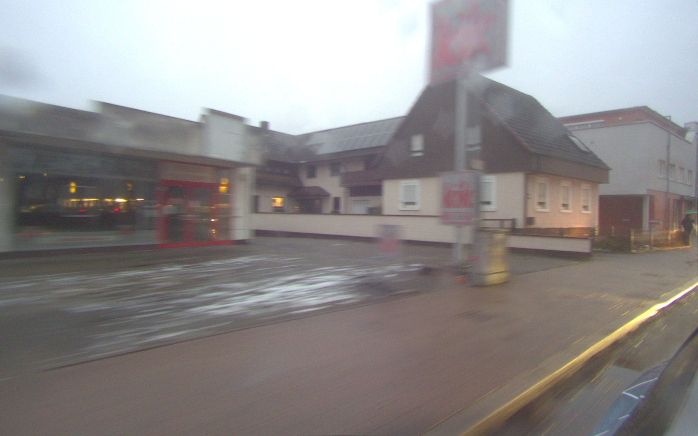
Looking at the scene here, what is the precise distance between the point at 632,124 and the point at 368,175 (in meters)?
20.0

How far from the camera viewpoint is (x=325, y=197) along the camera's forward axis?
98.2 feet

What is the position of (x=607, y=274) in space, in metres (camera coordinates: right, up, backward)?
(6.47, -1.43, -8.87)

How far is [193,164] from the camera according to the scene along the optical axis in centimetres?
1331

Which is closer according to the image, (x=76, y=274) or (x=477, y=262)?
(x=477, y=262)

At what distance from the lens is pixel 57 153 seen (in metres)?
11.3

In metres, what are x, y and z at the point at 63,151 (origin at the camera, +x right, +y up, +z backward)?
(-8.93, 1.92, -11.50)

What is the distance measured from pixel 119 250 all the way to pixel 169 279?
5.60 metres

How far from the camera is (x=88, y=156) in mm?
11932

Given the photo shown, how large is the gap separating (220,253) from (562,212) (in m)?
16.6

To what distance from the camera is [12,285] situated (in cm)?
674

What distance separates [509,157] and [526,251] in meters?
5.32

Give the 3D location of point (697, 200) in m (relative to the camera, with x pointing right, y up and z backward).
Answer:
(33.61, 1.28, -34.36)

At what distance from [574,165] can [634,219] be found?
16.6m

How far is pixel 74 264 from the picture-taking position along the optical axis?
9180mm

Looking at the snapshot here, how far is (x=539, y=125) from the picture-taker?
1874 centimetres

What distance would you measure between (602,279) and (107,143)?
42.0 ft

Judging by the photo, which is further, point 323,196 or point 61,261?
point 323,196

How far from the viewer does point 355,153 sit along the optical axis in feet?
87.4

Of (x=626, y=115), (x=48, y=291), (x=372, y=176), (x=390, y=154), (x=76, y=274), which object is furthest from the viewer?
(x=626, y=115)

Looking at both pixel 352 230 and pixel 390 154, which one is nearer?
pixel 352 230

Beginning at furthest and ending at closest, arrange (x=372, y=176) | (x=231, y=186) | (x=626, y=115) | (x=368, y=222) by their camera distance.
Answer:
(x=626, y=115) > (x=372, y=176) > (x=368, y=222) > (x=231, y=186)

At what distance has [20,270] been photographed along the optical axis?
320 inches
